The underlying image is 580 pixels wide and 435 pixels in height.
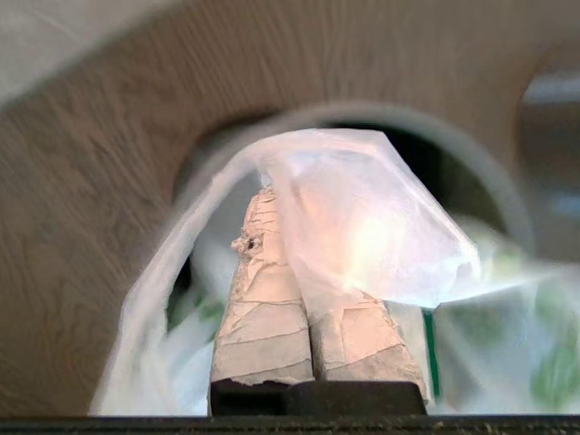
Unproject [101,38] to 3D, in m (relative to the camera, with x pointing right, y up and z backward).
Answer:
(-0.213, 0.202, -0.422)

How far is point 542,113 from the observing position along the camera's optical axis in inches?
21.25

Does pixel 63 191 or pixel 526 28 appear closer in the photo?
pixel 63 191

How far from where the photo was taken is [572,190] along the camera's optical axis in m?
0.56

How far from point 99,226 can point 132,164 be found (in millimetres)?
87

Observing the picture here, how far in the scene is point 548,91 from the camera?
52.9 cm

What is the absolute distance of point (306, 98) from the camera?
0.50 meters

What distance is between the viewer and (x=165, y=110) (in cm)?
45.4

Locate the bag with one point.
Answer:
(372,236)

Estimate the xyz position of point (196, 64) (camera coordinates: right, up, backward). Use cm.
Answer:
(-11.2, 18.0, -45.2)

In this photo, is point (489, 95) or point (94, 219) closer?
point (94, 219)

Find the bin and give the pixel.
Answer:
[475, 162]

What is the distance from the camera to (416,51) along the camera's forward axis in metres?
0.52

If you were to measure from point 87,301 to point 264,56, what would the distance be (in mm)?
378

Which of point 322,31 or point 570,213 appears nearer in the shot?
point 322,31

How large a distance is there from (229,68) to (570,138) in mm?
436

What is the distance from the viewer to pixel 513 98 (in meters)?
0.56

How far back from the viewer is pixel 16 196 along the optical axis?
42.8 cm

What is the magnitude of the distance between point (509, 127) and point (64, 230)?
60.4cm
